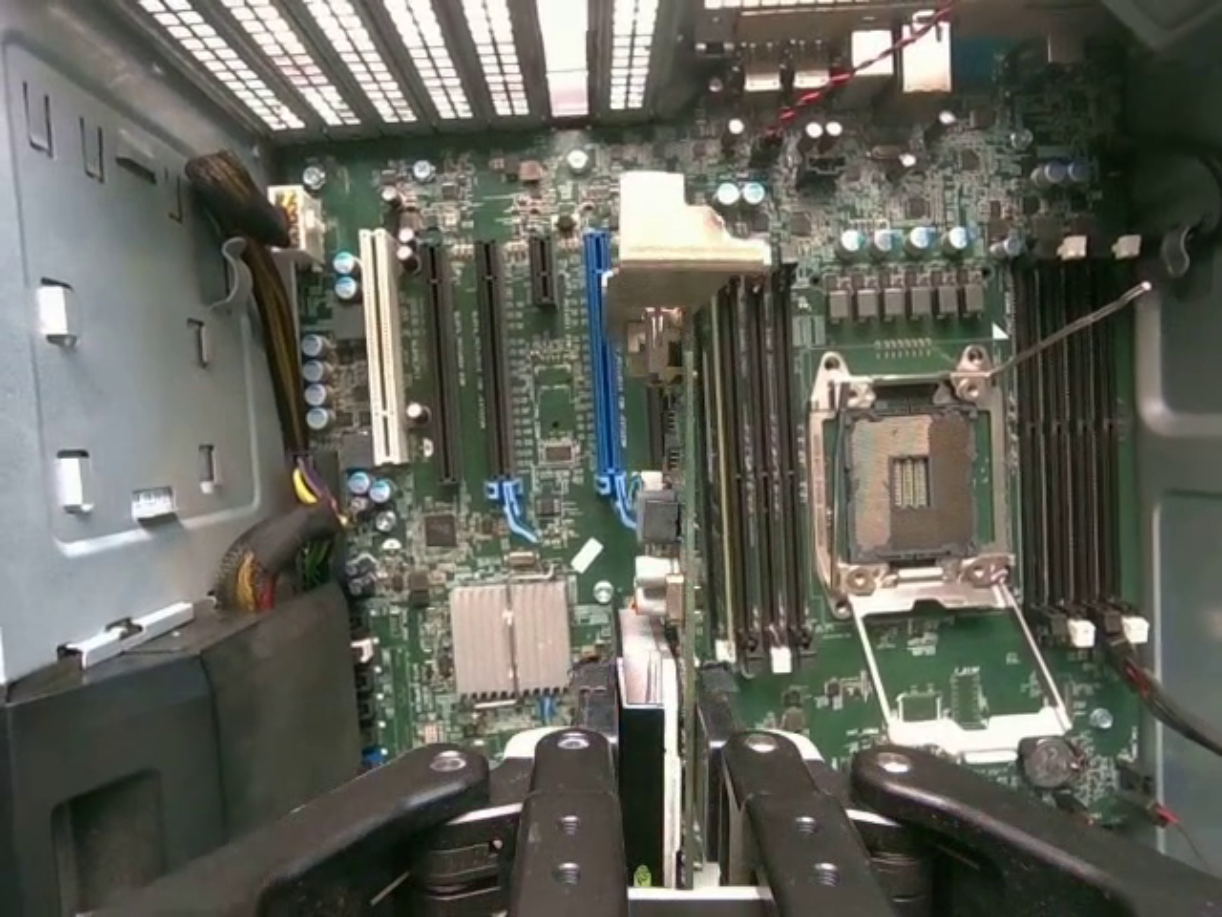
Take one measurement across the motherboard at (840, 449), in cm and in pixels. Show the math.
Actual span ~ 30.3 cm
Edges: (345, 484), (1129, 430)
Span in the image = sqrt((1129 - 345)**2 + (484 - 430)**2) = 786 px
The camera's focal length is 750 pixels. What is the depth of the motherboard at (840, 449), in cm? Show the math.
Distance = focal length * actual span / span in the image = 750 * 30.3 / 786 = 28.9 cm
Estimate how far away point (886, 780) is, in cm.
9.9
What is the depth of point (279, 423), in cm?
28.0
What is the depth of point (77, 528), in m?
0.17
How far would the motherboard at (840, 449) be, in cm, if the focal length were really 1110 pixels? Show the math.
Distance = focal length * actual span / span in the image = 1110 * 30.3 / 786 = 42.8 cm
